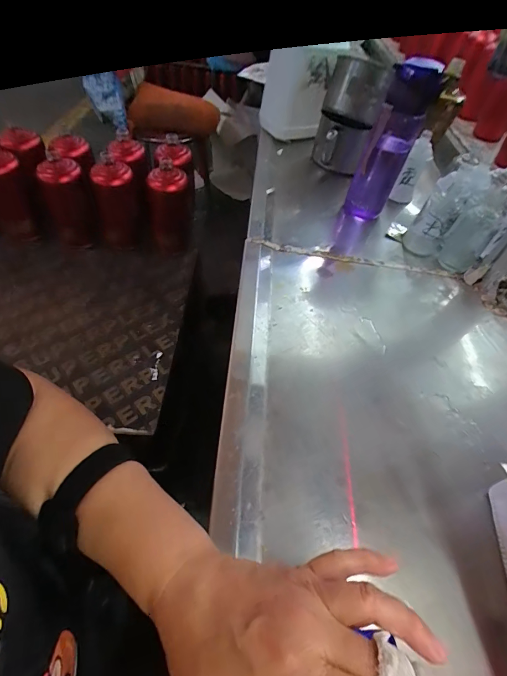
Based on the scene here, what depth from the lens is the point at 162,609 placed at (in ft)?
0.63

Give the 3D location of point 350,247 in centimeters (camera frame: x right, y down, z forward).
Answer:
(18.1, -16.9, 64.5)

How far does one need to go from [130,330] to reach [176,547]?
471mm

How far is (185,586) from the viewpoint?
197 mm

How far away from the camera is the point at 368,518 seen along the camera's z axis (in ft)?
1.02

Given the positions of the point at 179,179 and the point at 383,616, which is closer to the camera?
the point at 383,616

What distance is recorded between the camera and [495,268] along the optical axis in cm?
52.2

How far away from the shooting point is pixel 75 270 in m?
0.72

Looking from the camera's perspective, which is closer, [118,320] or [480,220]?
[480,220]

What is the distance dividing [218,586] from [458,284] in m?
0.55

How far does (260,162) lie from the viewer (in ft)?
2.40

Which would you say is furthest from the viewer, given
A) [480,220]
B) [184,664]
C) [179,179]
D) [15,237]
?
[15,237]

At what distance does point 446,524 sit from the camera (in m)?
0.34

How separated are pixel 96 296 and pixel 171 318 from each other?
0.522 feet

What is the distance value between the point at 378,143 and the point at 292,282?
10.07 inches

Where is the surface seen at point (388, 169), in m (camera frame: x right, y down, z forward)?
(0.219, -0.274, 0.560)

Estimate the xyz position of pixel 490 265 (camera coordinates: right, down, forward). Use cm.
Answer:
(36.3, -11.2, 52.9)

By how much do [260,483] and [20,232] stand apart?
28.48 inches

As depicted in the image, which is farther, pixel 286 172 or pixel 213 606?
pixel 286 172

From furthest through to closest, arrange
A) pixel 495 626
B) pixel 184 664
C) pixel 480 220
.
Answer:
pixel 480 220, pixel 495 626, pixel 184 664

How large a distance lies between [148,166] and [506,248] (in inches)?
26.16

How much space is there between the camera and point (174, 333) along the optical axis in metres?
0.62

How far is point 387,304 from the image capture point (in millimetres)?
629
